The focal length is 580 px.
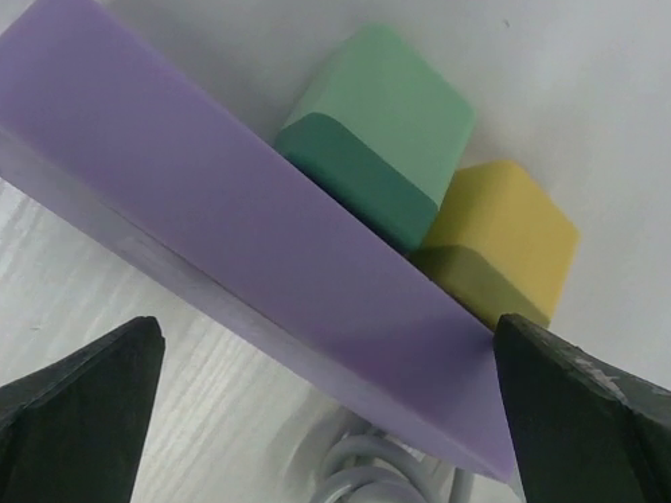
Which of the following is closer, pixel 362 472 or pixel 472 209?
pixel 472 209

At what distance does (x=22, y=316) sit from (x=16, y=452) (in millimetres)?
96

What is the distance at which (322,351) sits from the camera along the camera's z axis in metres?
0.133

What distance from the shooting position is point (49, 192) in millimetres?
136

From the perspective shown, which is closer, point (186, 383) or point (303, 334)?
point (303, 334)

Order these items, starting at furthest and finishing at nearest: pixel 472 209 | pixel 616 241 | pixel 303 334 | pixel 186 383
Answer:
pixel 616 241 → pixel 186 383 → pixel 472 209 → pixel 303 334

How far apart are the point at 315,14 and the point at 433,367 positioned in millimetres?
100

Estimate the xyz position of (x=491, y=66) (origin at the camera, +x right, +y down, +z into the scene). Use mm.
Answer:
(47, -56, 176)

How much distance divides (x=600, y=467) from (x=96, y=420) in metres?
0.088

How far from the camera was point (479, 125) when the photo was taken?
0.593ft

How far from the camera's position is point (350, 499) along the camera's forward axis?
0.597 feet

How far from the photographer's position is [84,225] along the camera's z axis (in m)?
0.148

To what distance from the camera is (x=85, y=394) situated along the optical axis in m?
0.102

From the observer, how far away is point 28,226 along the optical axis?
158 mm

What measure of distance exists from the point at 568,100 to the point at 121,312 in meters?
0.153

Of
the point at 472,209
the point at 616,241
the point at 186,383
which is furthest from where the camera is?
the point at 616,241

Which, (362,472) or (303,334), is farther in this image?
(362,472)

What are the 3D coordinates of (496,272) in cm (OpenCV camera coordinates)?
(4.3, 0.6, 15.6)

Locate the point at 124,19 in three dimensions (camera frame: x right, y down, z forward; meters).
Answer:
(-0.054, -0.060, 0.149)

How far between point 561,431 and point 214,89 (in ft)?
0.393

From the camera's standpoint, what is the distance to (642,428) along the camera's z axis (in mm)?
80

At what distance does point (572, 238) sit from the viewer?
0.573 feet
